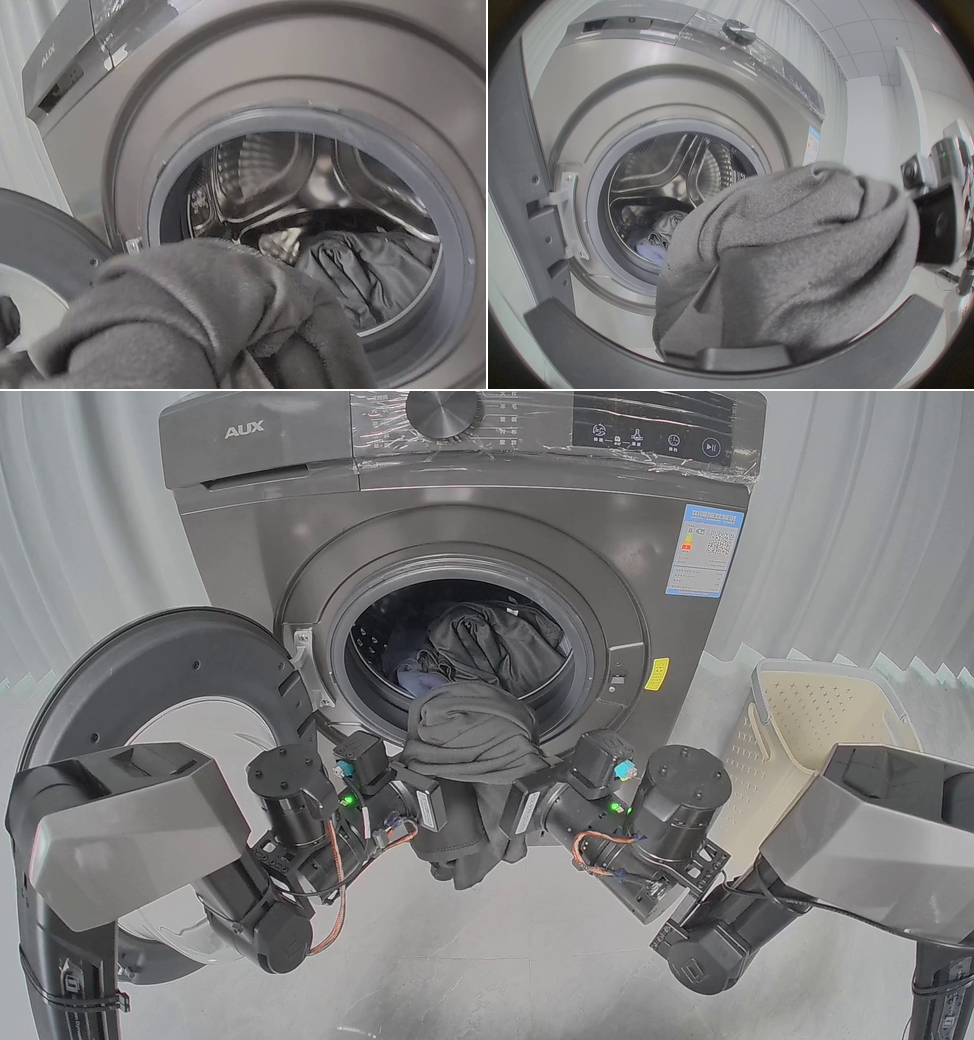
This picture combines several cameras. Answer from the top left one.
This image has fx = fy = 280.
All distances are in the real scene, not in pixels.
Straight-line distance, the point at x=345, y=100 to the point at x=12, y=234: 348 millimetres.
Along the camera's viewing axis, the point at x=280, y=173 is 533 millimetres out.
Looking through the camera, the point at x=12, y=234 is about 242 millimetres away.
